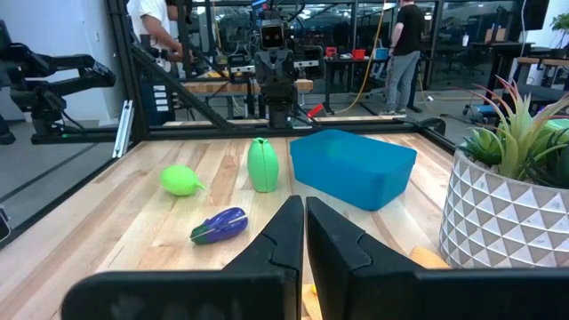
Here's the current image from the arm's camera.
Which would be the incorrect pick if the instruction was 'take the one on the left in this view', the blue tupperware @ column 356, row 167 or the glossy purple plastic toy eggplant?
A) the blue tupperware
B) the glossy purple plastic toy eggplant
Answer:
A
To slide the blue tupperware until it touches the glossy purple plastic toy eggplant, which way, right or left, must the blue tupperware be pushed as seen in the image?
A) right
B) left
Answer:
B
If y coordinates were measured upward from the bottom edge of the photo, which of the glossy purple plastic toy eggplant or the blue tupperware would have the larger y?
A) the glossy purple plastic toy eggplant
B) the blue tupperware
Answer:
B
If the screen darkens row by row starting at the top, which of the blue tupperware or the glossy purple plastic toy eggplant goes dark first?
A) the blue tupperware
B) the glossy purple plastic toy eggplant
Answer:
A
